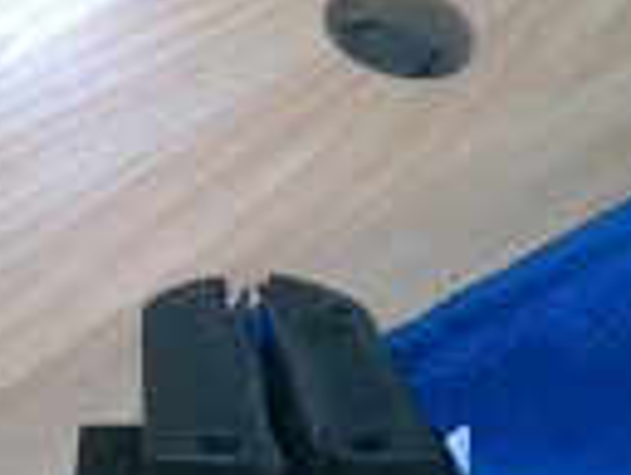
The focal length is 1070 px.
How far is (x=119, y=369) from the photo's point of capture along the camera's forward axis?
247mm

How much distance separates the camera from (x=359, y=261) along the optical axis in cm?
28.6

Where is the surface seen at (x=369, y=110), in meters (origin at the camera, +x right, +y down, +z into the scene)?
(0.014, -0.037, 0.327)

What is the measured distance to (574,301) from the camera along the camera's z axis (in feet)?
0.560

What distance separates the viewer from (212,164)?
298 millimetres

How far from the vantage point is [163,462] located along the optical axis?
0.256ft

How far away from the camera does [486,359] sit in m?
0.165

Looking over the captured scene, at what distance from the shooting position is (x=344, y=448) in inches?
3.10

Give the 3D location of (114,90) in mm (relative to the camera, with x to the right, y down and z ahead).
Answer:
(-59, -43, 309)

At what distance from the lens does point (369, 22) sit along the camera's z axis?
0.358 m

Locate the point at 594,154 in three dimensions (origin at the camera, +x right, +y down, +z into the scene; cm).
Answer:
(8.0, -2.4, 33.5)

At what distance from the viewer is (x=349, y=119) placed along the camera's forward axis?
1.056 feet
